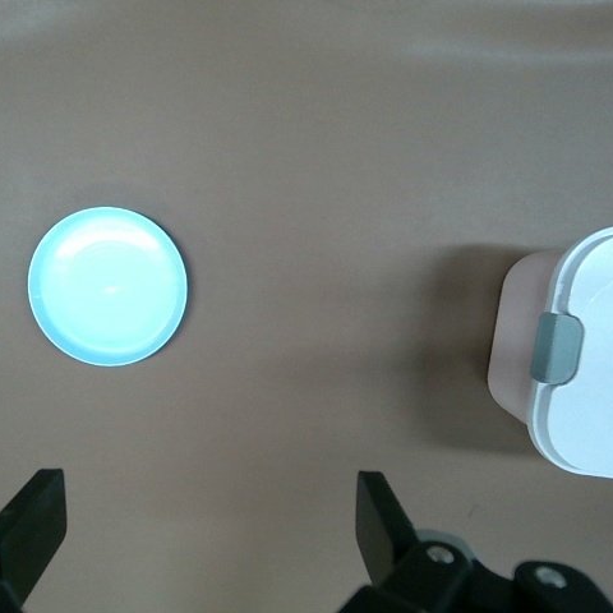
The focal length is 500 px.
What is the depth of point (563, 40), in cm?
56.5
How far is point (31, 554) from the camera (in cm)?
12.8
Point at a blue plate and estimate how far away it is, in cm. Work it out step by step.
Pixel: (107, 275)
Opposite edges: (28, 286), (187, 286)
Size in pixels = 187 − 28 = 159 px
True size ≈ 18.6 cm
Depth = focal length × true size / size in pixels = 500 × 18.6 / 159 = 58.5 cm
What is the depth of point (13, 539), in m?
0.117
